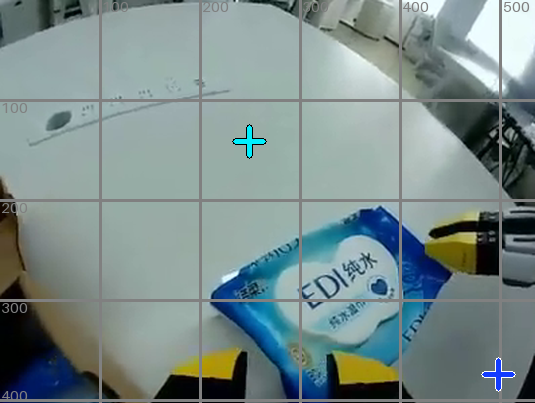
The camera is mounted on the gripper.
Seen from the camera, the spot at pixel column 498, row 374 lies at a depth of 20 cm.
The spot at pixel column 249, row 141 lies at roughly 33 cm from the camera.
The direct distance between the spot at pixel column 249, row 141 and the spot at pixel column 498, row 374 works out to 41 cm.
